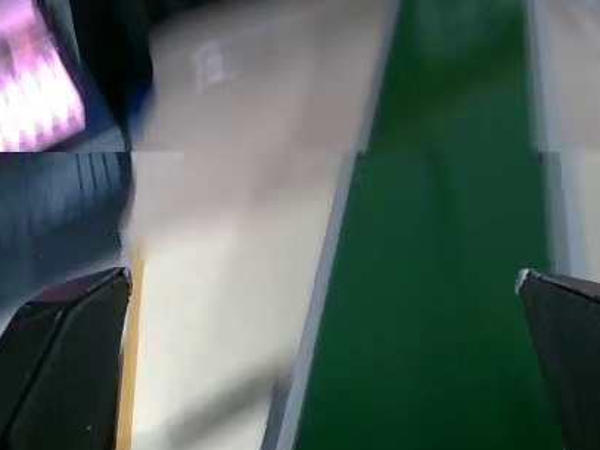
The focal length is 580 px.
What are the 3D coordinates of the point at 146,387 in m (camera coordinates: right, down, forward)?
(-0.077, 0.081, 0.283)

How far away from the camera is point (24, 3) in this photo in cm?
67.1

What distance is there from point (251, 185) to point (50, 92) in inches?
16.59

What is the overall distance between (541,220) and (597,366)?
11.5cm

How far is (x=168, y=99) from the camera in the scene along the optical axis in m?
0.504

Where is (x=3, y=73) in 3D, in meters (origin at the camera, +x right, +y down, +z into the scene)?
(-0.348, -0.179, 0.678)

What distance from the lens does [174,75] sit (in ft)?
1.740

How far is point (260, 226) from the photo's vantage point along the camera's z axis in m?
0.353

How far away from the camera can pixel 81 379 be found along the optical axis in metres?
0.077

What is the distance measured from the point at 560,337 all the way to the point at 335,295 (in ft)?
0.358

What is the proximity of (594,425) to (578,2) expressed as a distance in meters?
0.398

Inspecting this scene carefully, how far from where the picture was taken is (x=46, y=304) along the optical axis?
7.9 centimetres

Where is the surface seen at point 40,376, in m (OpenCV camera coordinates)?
(-0.031, 0.018, 0.066)

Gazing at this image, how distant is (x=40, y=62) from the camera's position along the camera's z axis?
682mm

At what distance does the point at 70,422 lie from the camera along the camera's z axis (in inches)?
2.83

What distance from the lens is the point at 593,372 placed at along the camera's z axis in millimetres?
84
